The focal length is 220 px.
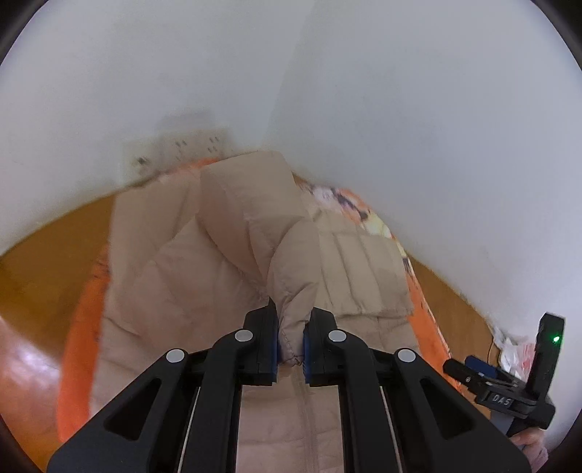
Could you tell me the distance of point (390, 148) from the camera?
0.453m

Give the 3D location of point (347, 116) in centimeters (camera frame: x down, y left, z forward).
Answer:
(-29.6, -14.3, 47.3)

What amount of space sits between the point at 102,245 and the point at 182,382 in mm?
326

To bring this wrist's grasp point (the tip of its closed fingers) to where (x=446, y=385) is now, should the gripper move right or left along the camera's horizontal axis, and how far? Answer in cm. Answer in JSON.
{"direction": "right", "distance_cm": 4.8}

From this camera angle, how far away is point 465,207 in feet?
1.309

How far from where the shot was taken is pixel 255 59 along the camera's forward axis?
0.397m

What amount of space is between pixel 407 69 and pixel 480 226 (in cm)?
40.0

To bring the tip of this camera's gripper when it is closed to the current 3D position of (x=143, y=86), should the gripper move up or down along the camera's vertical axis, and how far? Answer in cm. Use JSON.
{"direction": "up", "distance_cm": 29.6}

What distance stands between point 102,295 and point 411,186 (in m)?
0.608

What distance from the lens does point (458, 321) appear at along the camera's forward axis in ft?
1.311

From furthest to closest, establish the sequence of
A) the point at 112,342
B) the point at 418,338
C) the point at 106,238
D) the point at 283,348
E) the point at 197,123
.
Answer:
the point at 197,123, the point at 418,338, the point at 106,238, the point at 112,342, the point at 283,348

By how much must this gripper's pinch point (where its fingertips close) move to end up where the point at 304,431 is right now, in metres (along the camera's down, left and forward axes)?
(0.153, -0.016, 0.029)

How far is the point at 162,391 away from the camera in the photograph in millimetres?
46

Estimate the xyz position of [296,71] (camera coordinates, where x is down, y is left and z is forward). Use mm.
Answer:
(-443, -22, 478)

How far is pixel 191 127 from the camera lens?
40.8 cm

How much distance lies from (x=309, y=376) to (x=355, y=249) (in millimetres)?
314

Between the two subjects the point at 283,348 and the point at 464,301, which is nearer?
the point at 283,348

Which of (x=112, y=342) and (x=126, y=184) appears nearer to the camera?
(x=112, y=342)

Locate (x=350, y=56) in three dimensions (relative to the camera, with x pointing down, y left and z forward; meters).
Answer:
(-0.435, -0.148, 0.393)

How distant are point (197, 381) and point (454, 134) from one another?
0.560m

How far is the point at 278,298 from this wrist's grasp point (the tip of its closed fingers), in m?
0.037

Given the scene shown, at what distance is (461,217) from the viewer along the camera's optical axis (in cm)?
41.4

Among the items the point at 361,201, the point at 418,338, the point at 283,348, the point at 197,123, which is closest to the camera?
the point at 283,348

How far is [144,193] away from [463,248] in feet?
2.267

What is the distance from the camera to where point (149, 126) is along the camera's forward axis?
12.80 inches

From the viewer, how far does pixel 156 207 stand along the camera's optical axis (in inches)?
11.62

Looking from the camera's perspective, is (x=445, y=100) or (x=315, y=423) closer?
(x=315, y=423)
